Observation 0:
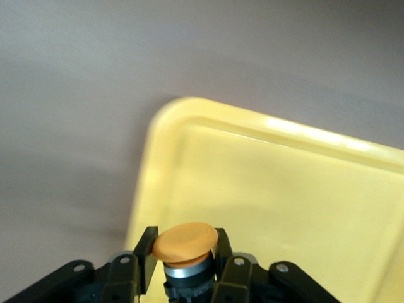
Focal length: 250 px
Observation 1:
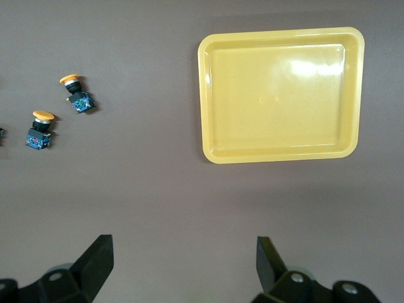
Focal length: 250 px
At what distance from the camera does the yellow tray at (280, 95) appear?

0.530 m

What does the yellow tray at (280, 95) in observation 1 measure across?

0.336 m

